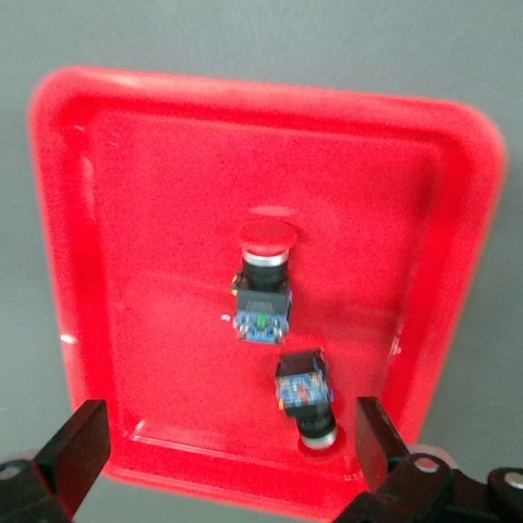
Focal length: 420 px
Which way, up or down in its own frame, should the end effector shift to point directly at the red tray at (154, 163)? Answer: up
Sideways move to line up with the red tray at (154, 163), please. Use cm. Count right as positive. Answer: -5.9
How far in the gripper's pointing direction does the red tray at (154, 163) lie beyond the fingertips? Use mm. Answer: 121
